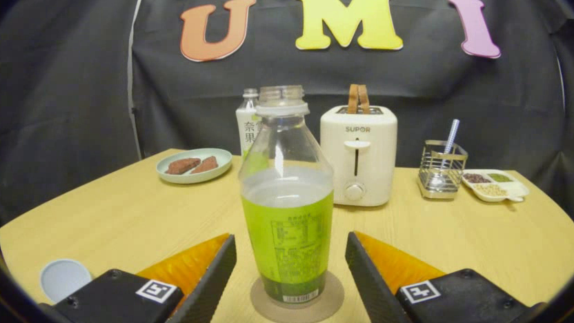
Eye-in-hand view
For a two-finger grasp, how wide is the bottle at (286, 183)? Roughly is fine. 6 cm.
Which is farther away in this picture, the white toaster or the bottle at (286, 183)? The white toaster.
